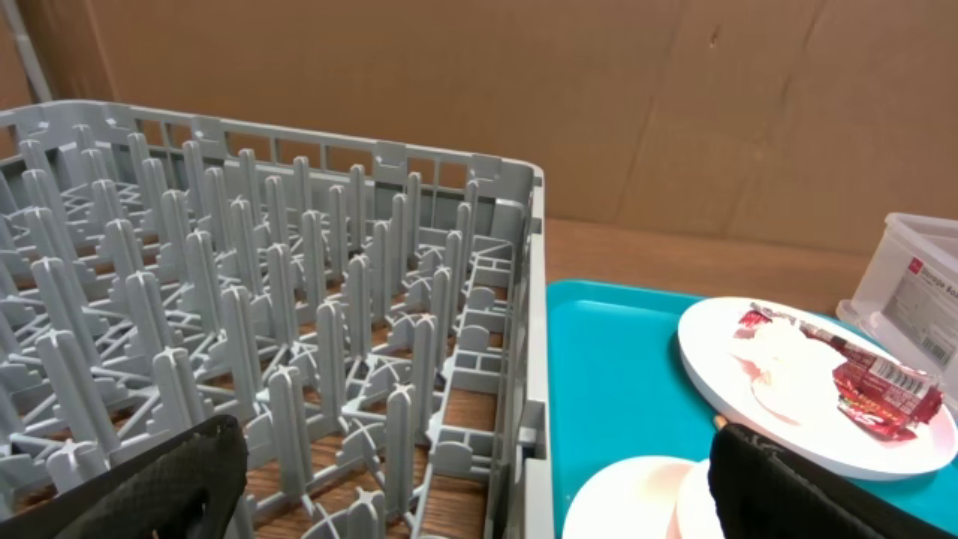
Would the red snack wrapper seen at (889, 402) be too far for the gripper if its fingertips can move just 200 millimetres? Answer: Yes
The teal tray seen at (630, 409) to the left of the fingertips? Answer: No
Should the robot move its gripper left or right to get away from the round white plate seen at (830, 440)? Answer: Left
